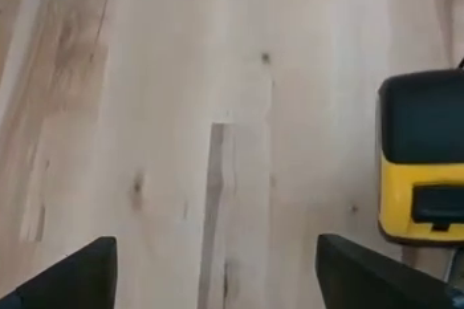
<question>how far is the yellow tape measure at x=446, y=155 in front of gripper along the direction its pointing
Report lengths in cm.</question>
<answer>6.5 centimeters.</answer>
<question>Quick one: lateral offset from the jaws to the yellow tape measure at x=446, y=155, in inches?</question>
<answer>Probably 3.8 inches right.</answer>
